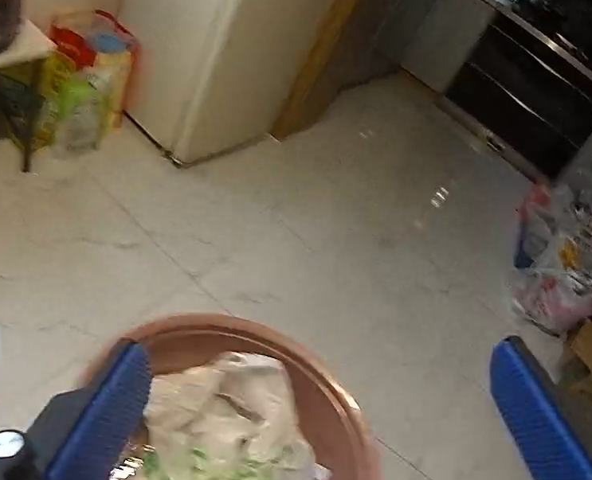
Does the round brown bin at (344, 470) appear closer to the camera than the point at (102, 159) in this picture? Yes.
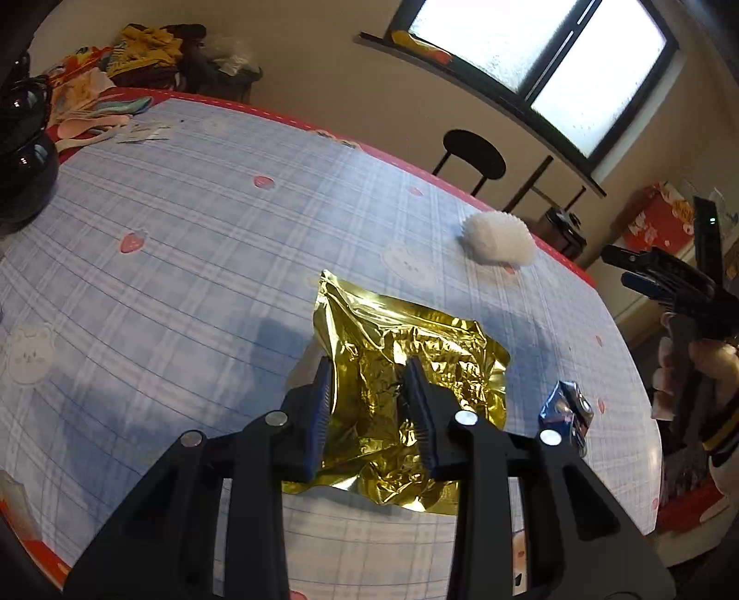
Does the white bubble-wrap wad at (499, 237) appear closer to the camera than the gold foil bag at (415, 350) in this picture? No.
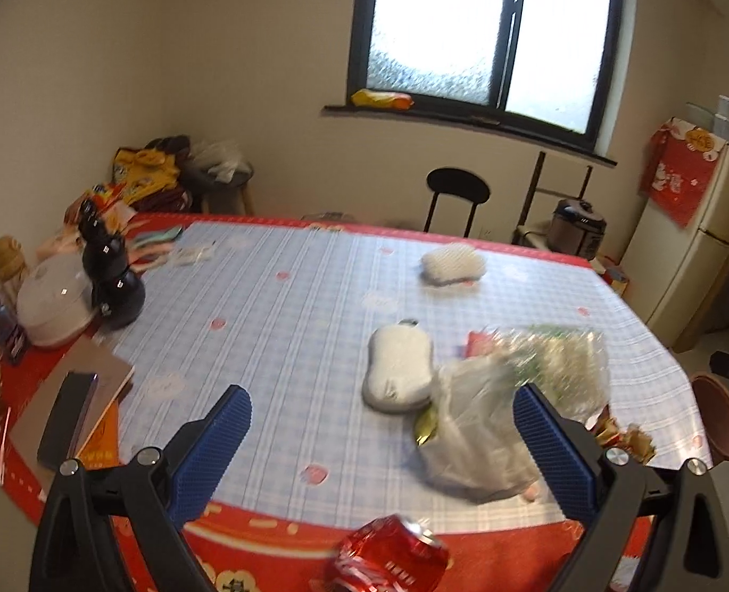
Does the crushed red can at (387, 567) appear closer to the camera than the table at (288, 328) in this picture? Yes.
